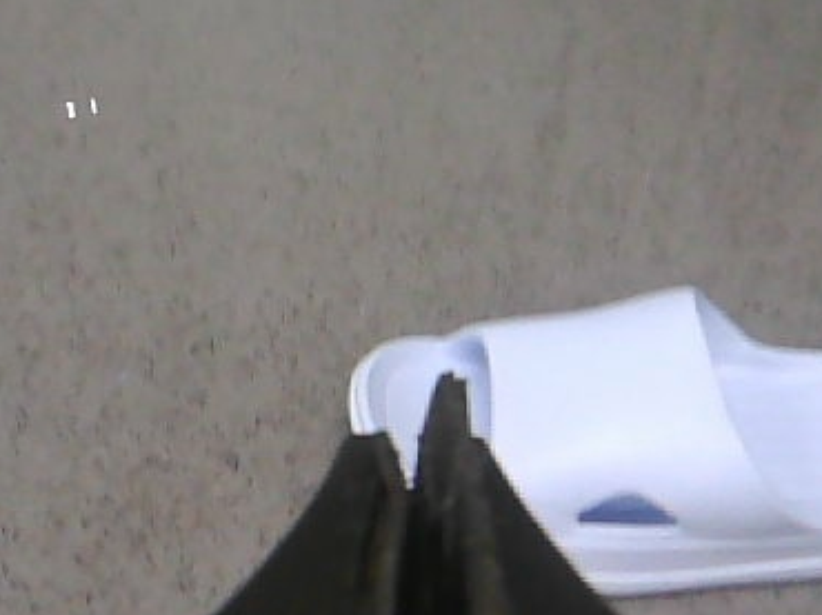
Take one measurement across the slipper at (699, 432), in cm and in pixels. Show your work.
Real size ≈ 9.7 cm
Endpoints: (688, 290), (712, 584)
Size in pixels = √((712 − 688)² + (584 − 290)²) = 295 px
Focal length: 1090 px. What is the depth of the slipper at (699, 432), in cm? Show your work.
Distance = focal length × real size / size in pixels = 1090 × 9.7 / 295 = 35.8 cm
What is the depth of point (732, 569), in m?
0.348
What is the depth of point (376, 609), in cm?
8.8
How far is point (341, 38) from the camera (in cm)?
65.1
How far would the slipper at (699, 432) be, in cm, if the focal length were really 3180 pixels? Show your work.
Distance = focal length × real size / size in pixels = 3180 × 9.7 / 295 = 104.6 cm
